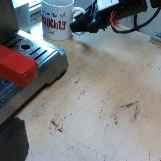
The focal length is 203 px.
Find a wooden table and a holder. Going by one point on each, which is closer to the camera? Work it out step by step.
Wooden table: at (119, 87), depth ≈ 45.0 cm
Holder: at (11, 65), depth ≈ 16.7 cm
Depths: 16.7 < 45.0
Answer: holder
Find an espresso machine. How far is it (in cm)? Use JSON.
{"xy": [42, 58], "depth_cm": 38.6}
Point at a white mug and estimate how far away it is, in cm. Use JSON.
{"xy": [56, 20], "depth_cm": 50.2}
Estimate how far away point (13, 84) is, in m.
0.33
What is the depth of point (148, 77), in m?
0.49
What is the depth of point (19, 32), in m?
0.45
